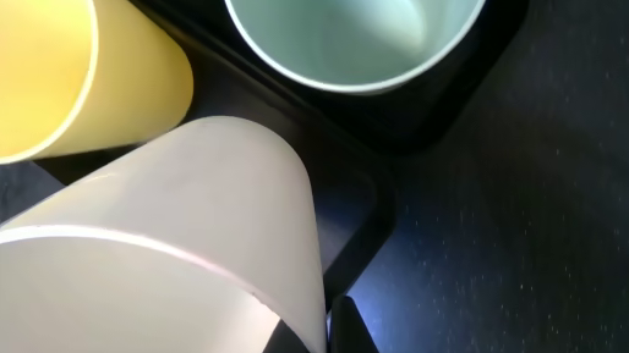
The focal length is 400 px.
The camera sees point (x=283, y=128) at a depth of 19.9 cm.
The camera is separated from point (x=433, y=98) by 18.5 cm.
The straight-line distance between point (x=623, y=231) and point (x=327, y=208) is 13.6 cm.
distance from point (x=324, y=257) to point (x=283, y=128) is roughly 6.8 cm
Looking through the camera, point (x=623, y=231) is about 17.7 cm away.
